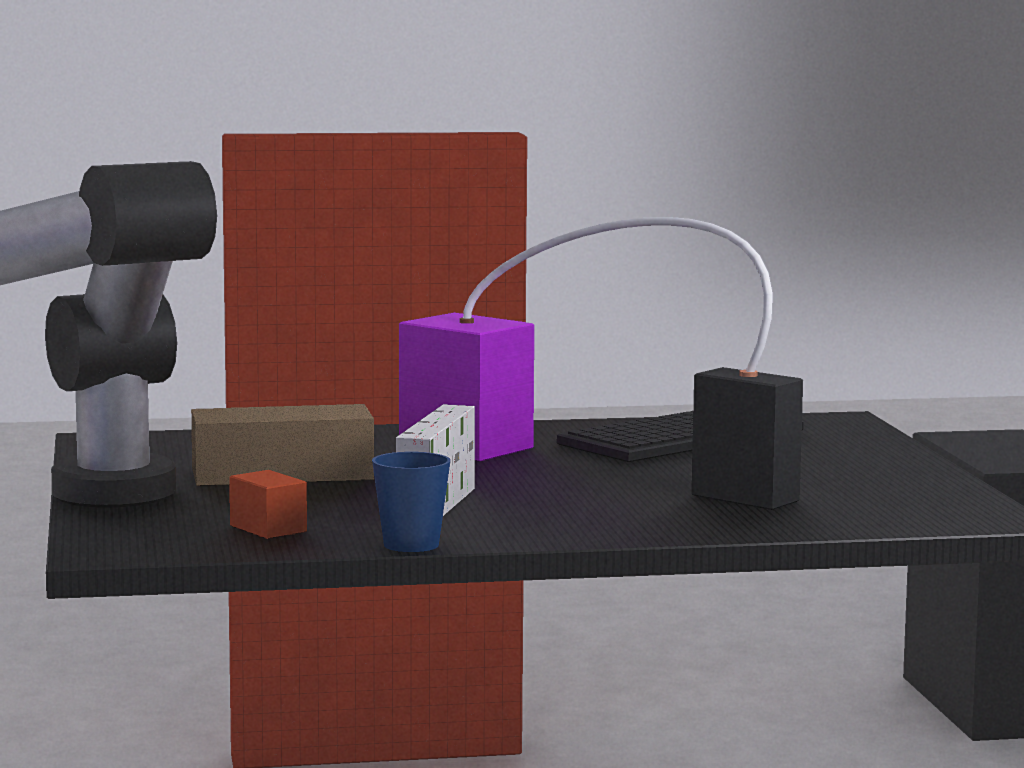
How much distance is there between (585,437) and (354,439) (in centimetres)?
32.5

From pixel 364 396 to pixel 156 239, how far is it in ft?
5.182

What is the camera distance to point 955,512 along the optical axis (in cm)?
258.6

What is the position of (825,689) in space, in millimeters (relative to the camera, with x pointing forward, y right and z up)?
(4565, 602, -587)

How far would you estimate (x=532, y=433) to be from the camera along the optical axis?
113.74 inches

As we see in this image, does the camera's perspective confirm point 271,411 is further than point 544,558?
Yes

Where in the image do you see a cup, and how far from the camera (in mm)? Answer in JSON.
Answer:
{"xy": [411, 498], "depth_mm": 2383}

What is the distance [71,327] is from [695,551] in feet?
2.331

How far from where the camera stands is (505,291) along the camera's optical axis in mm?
4026

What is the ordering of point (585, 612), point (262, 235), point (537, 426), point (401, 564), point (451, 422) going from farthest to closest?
point (585, 612)
point (262, 235)
point (537, 426)
point (451, 422)
point (401, 564)

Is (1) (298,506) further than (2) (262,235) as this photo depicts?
No

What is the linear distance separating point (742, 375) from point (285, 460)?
0.526 m

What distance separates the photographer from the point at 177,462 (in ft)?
9.196

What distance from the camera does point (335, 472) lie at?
8.891 ft

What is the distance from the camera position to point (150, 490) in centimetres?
259.2

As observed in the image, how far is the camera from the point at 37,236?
251.1cm

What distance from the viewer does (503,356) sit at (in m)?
2.827

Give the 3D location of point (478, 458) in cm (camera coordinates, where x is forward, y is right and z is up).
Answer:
(281.6, -4.0, -8.8)
